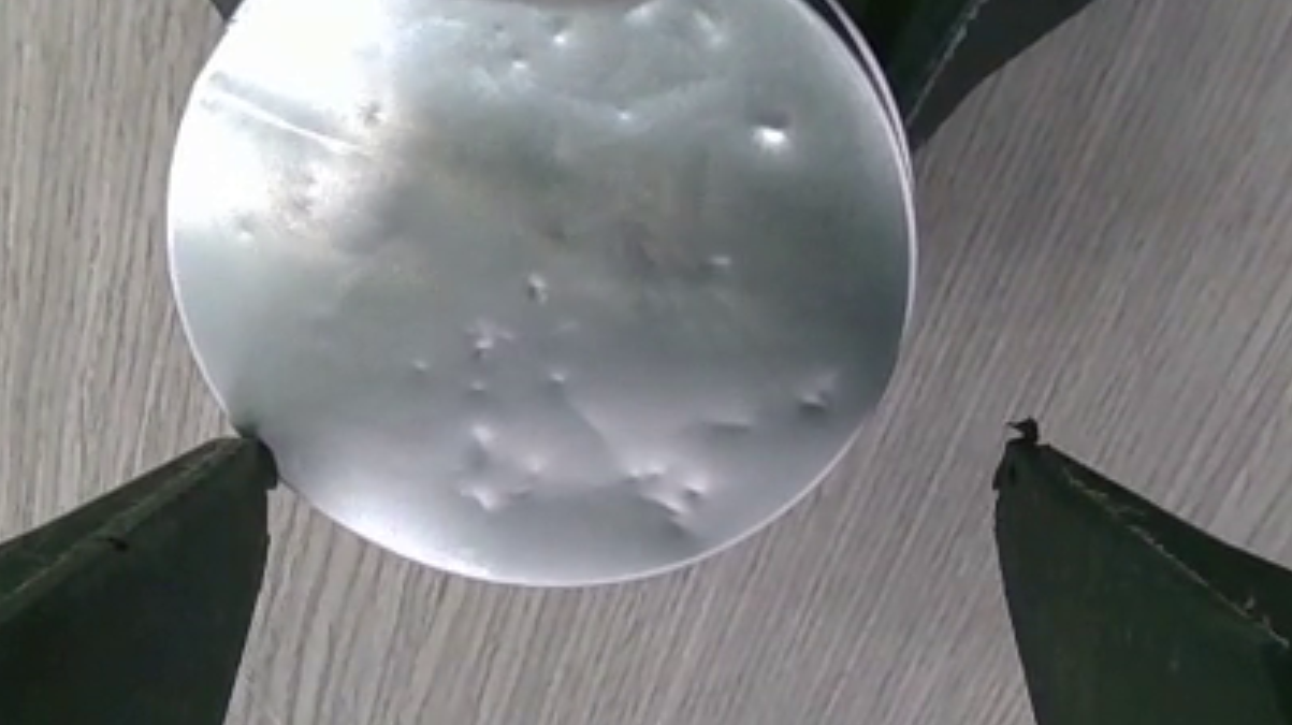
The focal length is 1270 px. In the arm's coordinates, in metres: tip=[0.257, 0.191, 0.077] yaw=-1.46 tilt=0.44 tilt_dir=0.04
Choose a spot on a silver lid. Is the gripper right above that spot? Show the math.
Silver lid: pixel (546, 285)
Where the gripper would land: (622, 476)
Error right in the picture ≈ -0.008 m
Error up in the picture ≈ 0.025 m
Picture right, in the arm's axes = (cos(yaw), sin(yaw)) = (cos(-1.46), sin(-1.46)) = (0.111, -0.994)
Picture up, in the arm's axes = (-sin(yaw), cos(yaw)) = (0.994, 0.111)
Move = error right × picture right + error up × picture up = -0.008 × (0.111, -0.994) + 0.025 × (0.994, 0.111) = (0.024, 0.011) m
Goal = tip + move = (0.257, 0.191) + (0.024, 0.011) = (0.281, 0.202) m
Length of the move = √(0.024² + 0.011²) = 0.026 m
Lined up (within 0.02 m)? 0.026 ≥ 0.02, so no
